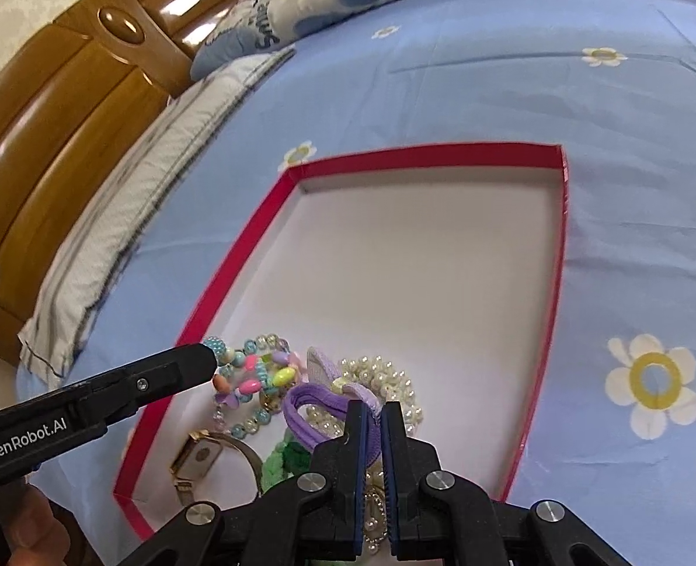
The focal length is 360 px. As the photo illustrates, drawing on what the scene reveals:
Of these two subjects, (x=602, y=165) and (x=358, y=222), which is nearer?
(x=602, y=165)

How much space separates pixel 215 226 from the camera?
0.35 meters

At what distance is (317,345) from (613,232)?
17.6cm

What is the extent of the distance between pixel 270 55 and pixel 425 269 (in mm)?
673

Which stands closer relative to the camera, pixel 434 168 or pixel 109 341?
pixel 434 168

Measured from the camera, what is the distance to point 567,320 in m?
0.14

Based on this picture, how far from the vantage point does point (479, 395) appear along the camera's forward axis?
0.14m

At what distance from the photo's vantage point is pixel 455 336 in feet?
0.54

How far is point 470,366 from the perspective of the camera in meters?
0.15

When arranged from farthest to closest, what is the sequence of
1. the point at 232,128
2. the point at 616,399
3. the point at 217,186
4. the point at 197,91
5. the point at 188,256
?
the point at 197,91, the point at 232,128, the point at 217,186, the point at 188,256, the point at 616,399

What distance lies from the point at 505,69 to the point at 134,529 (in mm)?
457

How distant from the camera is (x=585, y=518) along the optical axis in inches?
3.56

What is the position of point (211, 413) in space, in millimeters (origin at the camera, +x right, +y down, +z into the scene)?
(-89, 82, 208)

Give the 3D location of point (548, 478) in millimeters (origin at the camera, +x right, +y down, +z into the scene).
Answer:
(77, 74, 108)

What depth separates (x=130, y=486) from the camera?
18.6 cm

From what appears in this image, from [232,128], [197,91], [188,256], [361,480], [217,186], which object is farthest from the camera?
[197,91]

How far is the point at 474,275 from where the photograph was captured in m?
0.18

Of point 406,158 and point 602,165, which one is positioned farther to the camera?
point 406,158

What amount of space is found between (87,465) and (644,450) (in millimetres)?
426

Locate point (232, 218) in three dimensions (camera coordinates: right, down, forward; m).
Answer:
(-0.116, -0.066, 0.345)

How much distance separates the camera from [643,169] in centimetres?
15.6

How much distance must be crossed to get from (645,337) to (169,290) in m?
0.38

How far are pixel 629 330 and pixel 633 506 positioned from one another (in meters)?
0.08
